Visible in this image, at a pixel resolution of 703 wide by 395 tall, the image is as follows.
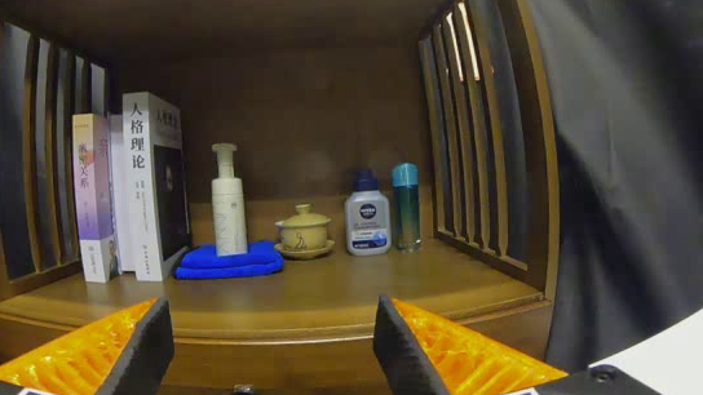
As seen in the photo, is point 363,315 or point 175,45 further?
point 175,45

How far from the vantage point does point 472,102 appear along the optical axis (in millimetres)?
497

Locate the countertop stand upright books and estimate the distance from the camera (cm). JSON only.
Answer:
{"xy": [132, 185], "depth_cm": 46.9}

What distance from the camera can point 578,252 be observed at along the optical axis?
1042mm

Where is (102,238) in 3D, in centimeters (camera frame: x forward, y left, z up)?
(45.5, 30.0, -6.8)

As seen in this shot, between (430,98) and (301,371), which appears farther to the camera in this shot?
(430,98)

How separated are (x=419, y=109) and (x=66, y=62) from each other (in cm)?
56.9

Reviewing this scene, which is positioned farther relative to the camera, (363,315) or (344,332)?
(363,315)

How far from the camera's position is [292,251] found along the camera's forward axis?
591mm

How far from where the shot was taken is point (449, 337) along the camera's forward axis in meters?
0.128

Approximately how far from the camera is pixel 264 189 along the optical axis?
0.670 m

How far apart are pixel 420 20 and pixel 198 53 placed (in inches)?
14.11

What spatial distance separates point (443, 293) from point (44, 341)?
0.396 metres

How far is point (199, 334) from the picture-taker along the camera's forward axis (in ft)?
1.093

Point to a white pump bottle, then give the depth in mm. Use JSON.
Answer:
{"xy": [230, 200], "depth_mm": 562}

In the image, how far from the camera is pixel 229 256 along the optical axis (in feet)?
1.700

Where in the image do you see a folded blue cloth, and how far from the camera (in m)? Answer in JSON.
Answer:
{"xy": [230, 261], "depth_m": 0.515}

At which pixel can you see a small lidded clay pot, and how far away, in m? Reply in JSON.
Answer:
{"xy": [304, 230], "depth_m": 0.588}

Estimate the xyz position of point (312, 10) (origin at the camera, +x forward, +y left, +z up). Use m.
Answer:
(0.494, 0.045, 0.274)

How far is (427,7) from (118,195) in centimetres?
49.7

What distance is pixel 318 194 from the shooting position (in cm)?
68.1
